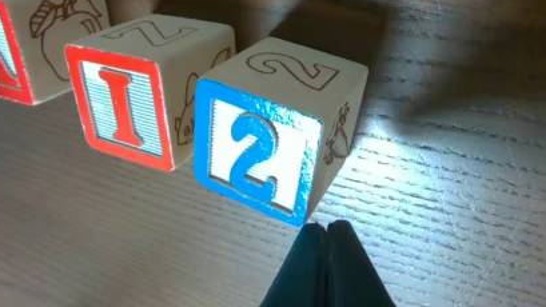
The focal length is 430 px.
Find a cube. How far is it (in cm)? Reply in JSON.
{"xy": [139, 63], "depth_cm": 9.6}
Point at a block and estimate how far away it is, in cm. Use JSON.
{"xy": [14, 16], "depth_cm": 10.7}
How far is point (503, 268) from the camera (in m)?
0.116
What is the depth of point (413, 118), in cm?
10.9
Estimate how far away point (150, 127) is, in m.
0.103
